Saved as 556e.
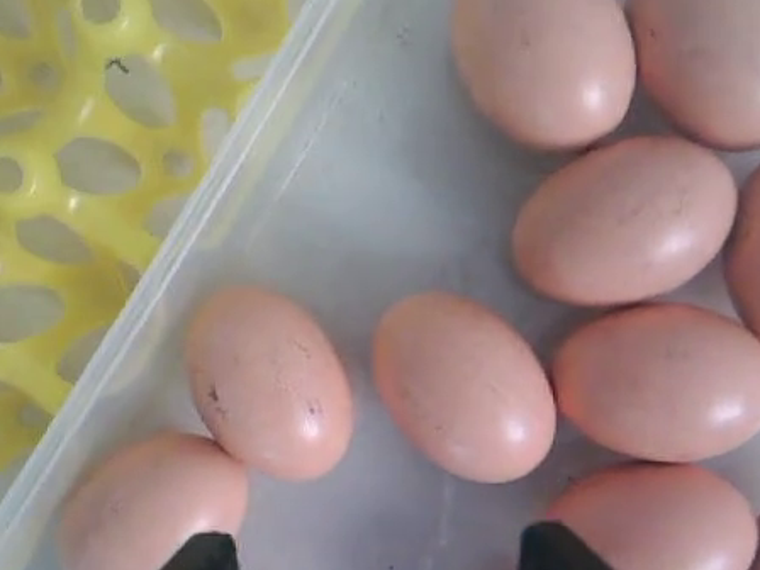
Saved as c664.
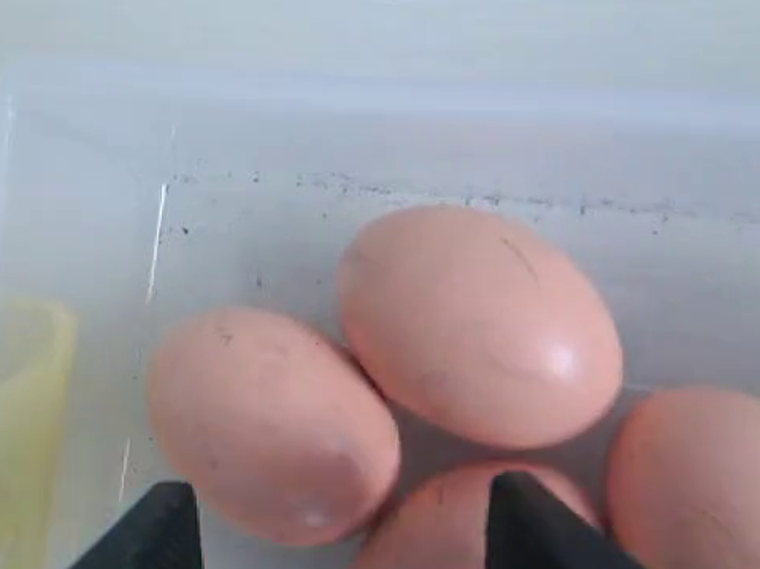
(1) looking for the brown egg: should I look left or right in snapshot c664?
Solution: left
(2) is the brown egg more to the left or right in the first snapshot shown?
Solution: right
